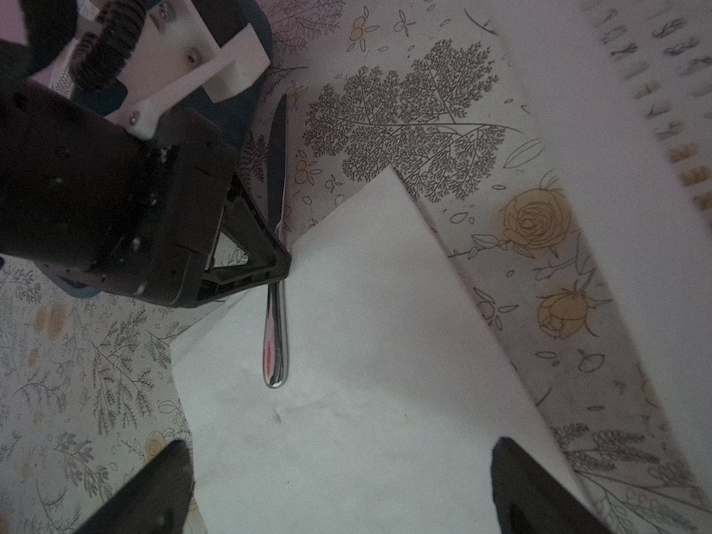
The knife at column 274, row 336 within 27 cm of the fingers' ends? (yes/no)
yes
